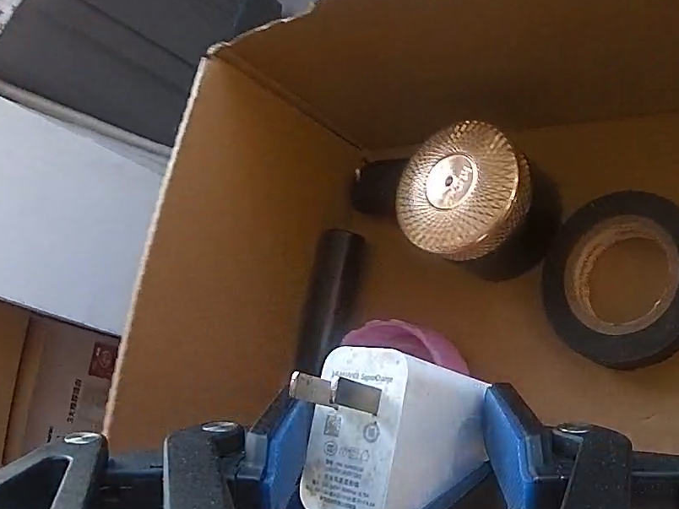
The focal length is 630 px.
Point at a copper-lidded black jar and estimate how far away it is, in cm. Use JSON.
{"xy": [462, 202], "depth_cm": 23.9}
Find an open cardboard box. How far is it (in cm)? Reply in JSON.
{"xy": [572, 29], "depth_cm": 20.3}
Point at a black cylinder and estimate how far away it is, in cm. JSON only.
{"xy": [331, 290], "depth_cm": 30.3}
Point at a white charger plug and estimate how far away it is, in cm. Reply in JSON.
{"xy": [369, 446], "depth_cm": 11.3}
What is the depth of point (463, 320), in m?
0.273
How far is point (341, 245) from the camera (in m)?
0.308
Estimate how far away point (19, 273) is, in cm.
81.8
